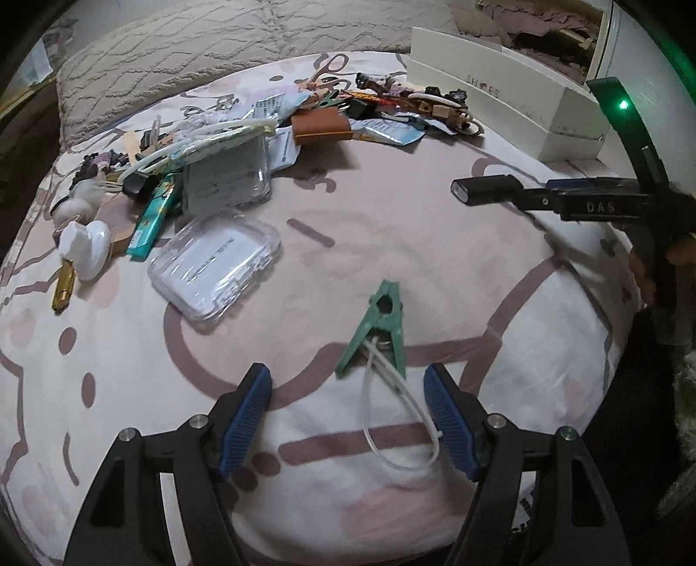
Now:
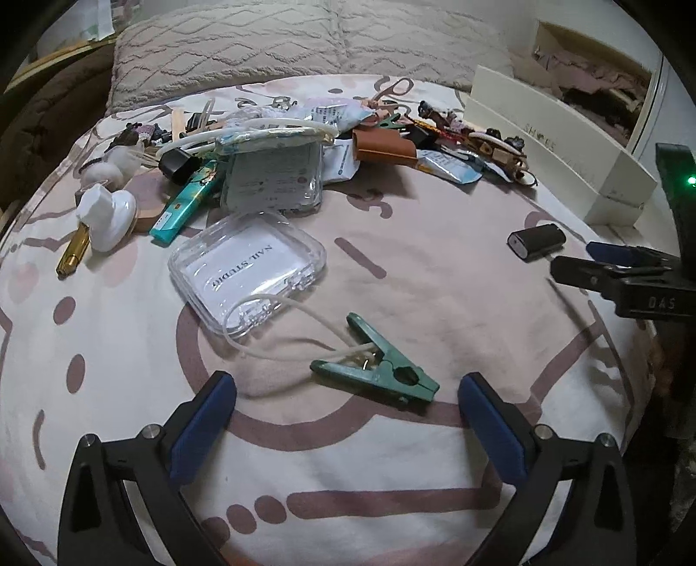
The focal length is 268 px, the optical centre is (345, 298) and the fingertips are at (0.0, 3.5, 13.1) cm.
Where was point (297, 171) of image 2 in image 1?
[246, 166]
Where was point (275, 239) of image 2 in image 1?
[235, 231]
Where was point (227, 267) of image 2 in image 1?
[197, 264]
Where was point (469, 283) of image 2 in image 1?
[413, 236]
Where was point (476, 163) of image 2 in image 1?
[418, 122]
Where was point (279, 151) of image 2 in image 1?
[225, 153]
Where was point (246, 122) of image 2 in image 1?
[193, 133]
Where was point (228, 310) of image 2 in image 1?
[203, 298]
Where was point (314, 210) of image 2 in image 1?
[266, 199]
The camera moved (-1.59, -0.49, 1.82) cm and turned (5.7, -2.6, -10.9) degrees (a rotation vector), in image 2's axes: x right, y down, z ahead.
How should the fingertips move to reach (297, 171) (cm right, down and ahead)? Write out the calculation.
Same point in image 1: (246, 166)
Lens distortion: too large to triangulate
Depth by eye ≈ 17.2 cm
Right of the camera ≈ -3.4 cm
Down from the camera ≈ -9.0 cm
Offset = (right, down, depth) - fingertips = (-3.4, -9.0, 17.2) - (0.0, 3.5, 13.1) = (-3.4, -12.5, 4.1) cm
Between the fingers? no
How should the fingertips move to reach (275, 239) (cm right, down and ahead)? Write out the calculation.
Same point in image 1: (235, 231)
Lens distortion: too large to triangulate
Depth by eye ≈ 14.7 cm
Right of the camera ≈ -4.0 cm
Down from the camera ≈ -3.4 cm
Offset = (right, down, depth) - fingertips = (-4.0, -3.4, 14.7) - (0.0, 3.5, 13.1) = (-4.0, -6.9, 1.6) cm
Between the fingers? no
